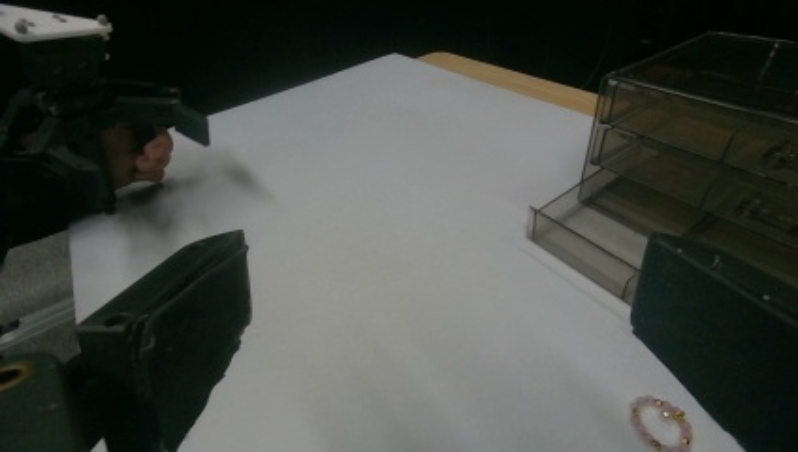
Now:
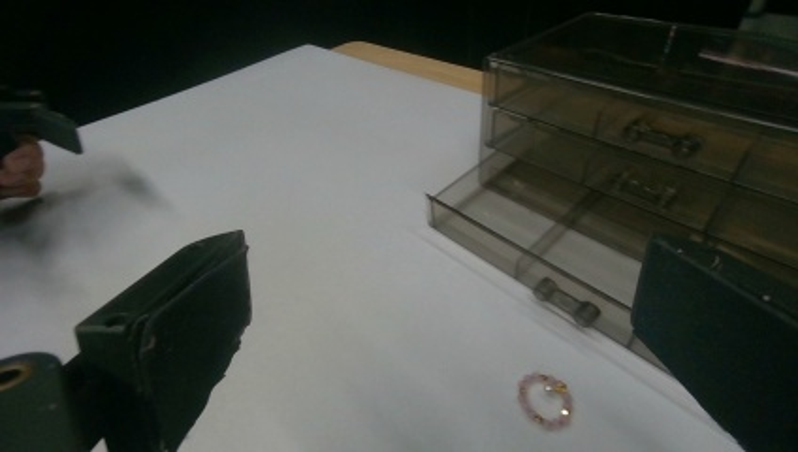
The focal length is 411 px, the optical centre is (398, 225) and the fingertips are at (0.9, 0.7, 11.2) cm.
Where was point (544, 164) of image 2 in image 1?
[656, 185]
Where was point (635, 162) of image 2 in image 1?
[769, 190]
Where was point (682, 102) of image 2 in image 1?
out of view
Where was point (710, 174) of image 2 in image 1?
out of view
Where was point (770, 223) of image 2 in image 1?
out of view
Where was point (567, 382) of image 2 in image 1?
[685, 409]
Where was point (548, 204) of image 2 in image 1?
[655, 226]
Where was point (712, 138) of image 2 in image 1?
out of view
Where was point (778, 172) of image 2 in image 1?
out of view
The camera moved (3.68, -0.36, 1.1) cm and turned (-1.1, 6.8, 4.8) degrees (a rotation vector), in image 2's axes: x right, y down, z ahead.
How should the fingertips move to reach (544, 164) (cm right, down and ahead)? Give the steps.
Match in image 1: (656, 185)
Lens distortion: small
With the camera's turn undone = (656, 185) rotated by (1.1, -6.8, -4.8) degrees = (589, 162)
Disparity in x = 589 - 544 = 45 px
Pixels from centre = 589 - 398 = 191 px
Depth = (focal length × move right - pixels from centre × move ahead) / disparity = (411 × 3.68 - 191 × 1.1) / 45 = (1512.48 - 210.1) / 45 = 1302.38 / 45 = 28.9 cm
Right of the camera = (x - centre x) × depth / focal length = (544 - 398) × 28.9 / 411 = 10.3 cm
Down from the camera = (y - centre y) × depth / focal length = (164 - 225) × 28.9 / 411 = -4.3 cm
Offset = (right, down, depth) - fingertips = (10.3, -4.3, 28.9) - (0.9, 0.7, 11.2) = (9.4, -5.0, 17.7) cm
Between the fingers? no
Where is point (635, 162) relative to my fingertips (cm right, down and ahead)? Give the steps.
Match in image 1: (769, 190)
Lens distortion: small
With the camera's turn undone = (769, 190) rotated by (1.1, -6.8, -4.8) degrees = (685, 159)
Disparity in x = 685 - 635 = 50 px
Pixels from centre = 685 - 398 = 287 px
Depth = (focal length × move right - pixels from centre × move ahead) / disparity = (411 × 3.68 - 287 × 1.1) / 50 = (1512.48 - 315.7) / 50 = 1196.78 / 50 = 23.9 cm
Right of the camera = (x - centre x) × depth / focal length = (635 - 398) × 23.9 / 411 = 13.8 cm
Down from the camera = (y - centre y) × depth / focal length = (162 - 225) × 23.9 / 411 = -3.7 cm
Offset = (right, down, depth) - fingertips = (13.8, -3.7, 23.9) - (0.9, 0.7, 11.2) = (12.9, -4.4, 12.7) cm
Between the fingers? no
